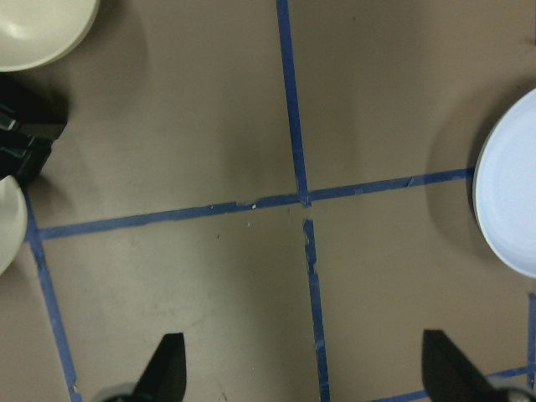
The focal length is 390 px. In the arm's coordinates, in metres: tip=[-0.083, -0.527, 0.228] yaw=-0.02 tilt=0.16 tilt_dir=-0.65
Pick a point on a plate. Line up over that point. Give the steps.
Plate: pixel (505, 173)
Where the gripper would land: (252, 215)
Gap right in the image ≈ 0.264 m
Gap up in the image ≈ 0.035 m
Image right, in the arm's axes = (cos(yaw), sin(yaw)) = (cos(-0.02), sin(-0.02)) = (1.000, -0.020)
Image up, in the arm's axes = (-sin(yaw), cos(yaw)) = (0.020, 1.000)
Move = gap right × image right + gap up × image up = 0.264 × (1.000, -0.020) + 0.035 × (0.020, 1.000) = (0.265, 0.030) m
Goal = tip + move = (-0.083, -0.527) + (0.265, 0.030) = (0.182, -0.497) m
Distance to move = √(0.265² + 0.030²) = 0.267 m
Lined up to begin with (within 0.02 m)? 0.267 ≥ 0.02, so no
